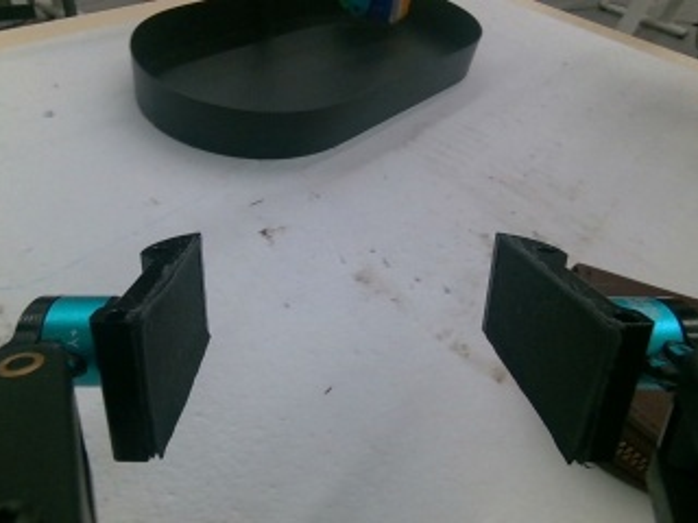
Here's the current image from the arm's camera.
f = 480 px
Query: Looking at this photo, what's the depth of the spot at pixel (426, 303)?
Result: 21.4 centimetres
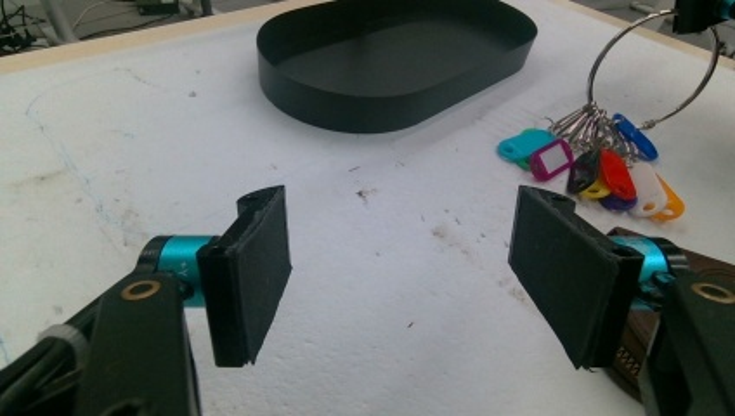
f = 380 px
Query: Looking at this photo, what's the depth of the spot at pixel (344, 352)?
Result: 16.1 centimetres
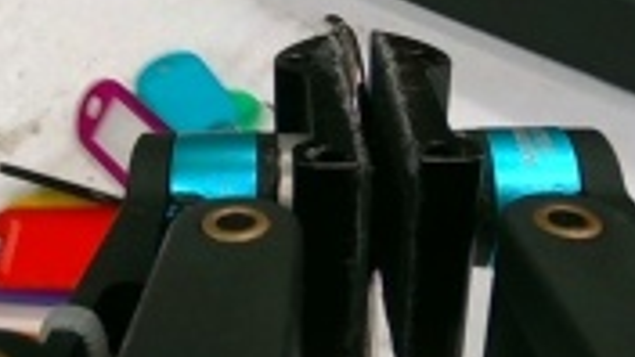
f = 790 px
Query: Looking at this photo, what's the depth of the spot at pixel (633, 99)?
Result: 20.4 centimetres
